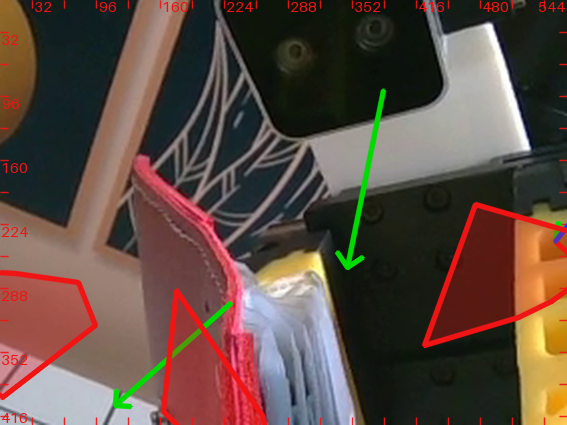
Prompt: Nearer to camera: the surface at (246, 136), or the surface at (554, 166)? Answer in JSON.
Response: {"result": "surface at (554, 166)"}

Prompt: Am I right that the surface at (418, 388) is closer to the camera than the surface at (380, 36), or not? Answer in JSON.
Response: {"result": false}

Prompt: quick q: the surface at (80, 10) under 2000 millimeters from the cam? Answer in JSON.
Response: {"result": true}

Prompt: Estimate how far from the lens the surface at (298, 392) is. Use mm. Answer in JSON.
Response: {"result_mm": 91}

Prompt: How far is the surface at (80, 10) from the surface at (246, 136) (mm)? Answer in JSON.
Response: {"result_mm": 185}

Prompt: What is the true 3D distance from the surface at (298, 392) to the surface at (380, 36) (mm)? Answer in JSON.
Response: {"result_mm": 101}

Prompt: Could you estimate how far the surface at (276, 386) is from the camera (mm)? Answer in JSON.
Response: {"result_mm": 89}

